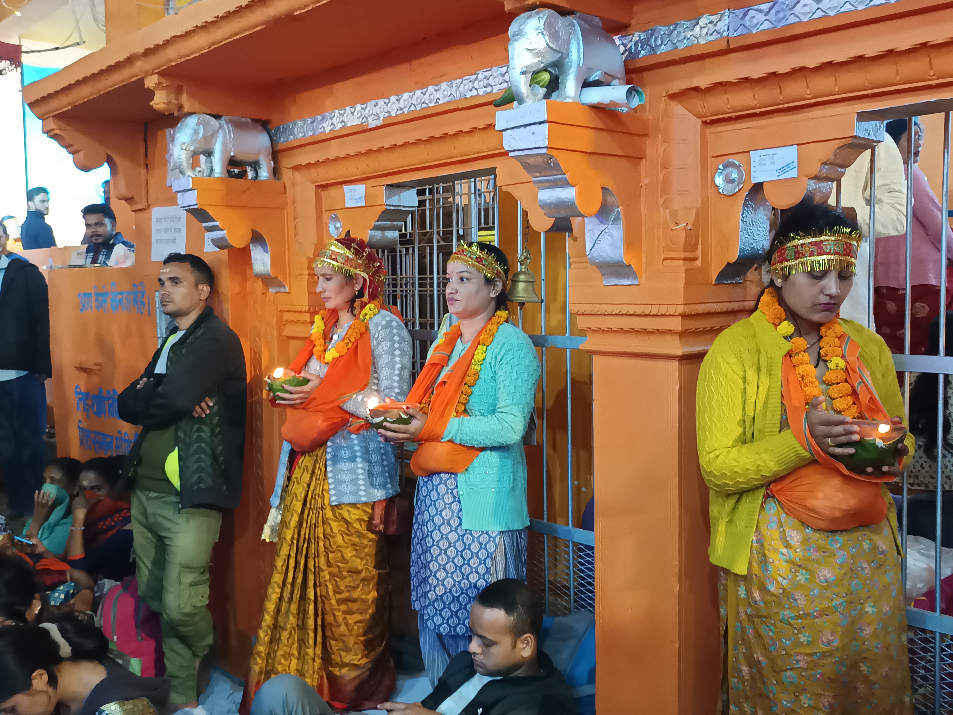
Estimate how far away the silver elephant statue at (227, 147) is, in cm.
250.3
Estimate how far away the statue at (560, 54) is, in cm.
157.3
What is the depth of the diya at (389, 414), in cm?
212.0
